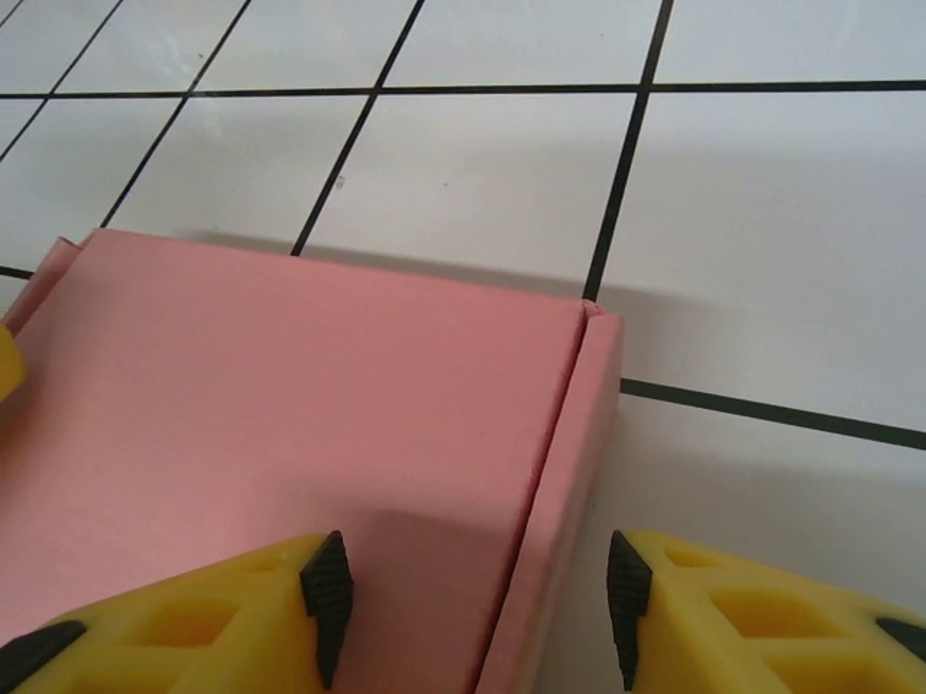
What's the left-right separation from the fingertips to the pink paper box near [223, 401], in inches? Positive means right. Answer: -2.1
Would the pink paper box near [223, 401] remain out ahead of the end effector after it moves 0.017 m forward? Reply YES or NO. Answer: YES
